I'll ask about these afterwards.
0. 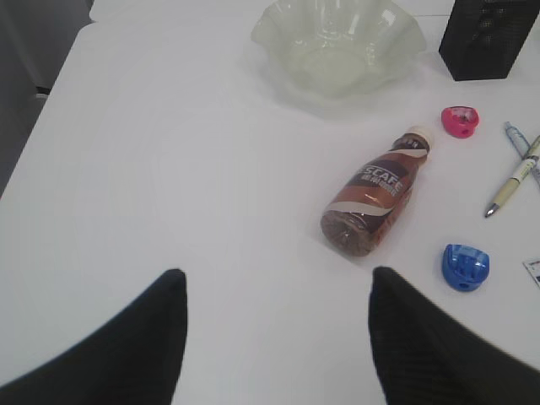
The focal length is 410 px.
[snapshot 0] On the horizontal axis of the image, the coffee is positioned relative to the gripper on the right.
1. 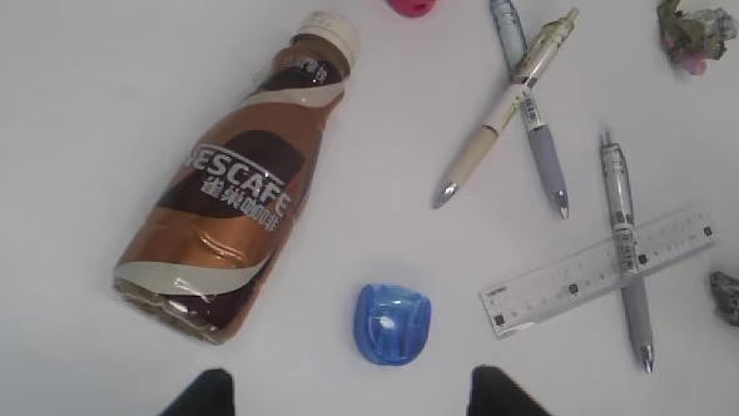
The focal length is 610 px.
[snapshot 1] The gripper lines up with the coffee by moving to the left.
